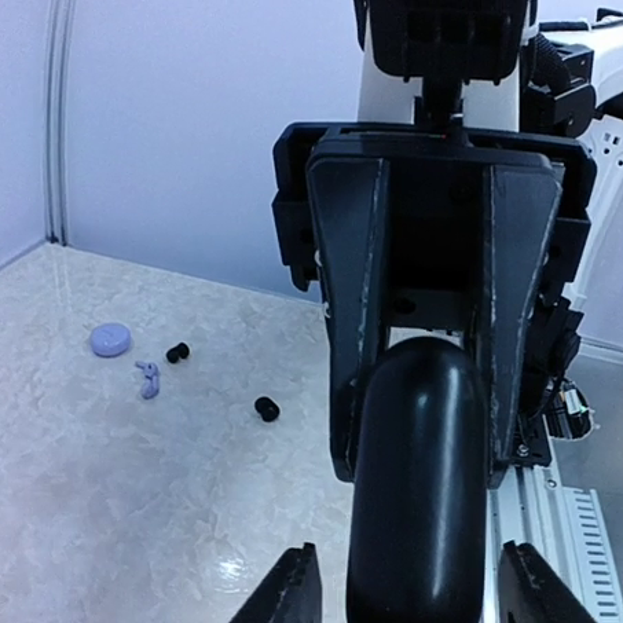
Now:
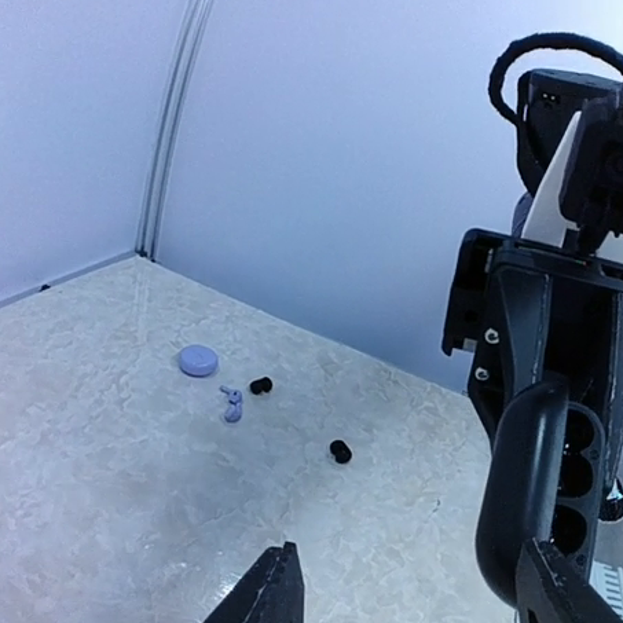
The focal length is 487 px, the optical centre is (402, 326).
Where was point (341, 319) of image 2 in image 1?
[262, 265]
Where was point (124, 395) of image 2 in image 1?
[38, 393]
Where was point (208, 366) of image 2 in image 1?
[120, 343]
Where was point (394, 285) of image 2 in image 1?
hidden
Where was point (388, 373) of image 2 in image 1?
[315, 313]
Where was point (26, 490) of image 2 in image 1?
out of view
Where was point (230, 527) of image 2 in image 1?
[156, 515]
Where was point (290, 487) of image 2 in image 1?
[216, 458]
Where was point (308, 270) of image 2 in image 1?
[219, 220]
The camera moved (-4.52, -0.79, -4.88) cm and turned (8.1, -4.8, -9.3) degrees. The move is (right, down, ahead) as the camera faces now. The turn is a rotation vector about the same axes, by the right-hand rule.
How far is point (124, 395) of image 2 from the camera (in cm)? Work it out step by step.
Match in image 1: (38, 393)
Lens distortion: too large to triangulate
Depth: about 46.3 cm
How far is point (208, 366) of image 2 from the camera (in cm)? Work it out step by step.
Match in image 1: (120, 343)
Lens distortion: too large to triangulate
Depth: about 54.5 cm
